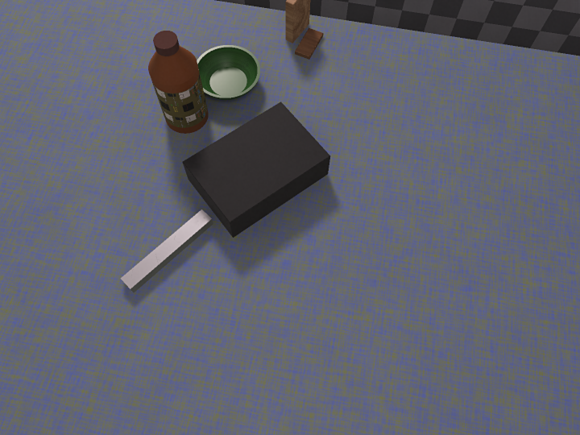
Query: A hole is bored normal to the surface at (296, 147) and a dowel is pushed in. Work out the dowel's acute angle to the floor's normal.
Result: About 0 deg.
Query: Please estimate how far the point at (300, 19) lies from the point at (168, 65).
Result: About 26.5 cm.
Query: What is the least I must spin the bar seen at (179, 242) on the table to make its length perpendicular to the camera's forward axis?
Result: About 45 deg.
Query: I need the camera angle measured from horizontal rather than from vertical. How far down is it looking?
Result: About 65 deg.
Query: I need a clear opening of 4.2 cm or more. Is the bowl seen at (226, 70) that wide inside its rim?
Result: Yes.
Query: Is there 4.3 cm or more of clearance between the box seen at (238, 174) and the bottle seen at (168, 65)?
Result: Yes.
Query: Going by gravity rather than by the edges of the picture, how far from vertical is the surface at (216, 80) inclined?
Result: About 90 deg.
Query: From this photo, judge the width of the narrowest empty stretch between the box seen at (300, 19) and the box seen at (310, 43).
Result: About 0.7 cm.
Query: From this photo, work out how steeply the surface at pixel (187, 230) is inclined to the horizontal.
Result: About 0 deg.
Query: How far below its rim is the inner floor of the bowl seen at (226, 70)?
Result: About 2.5 cm.
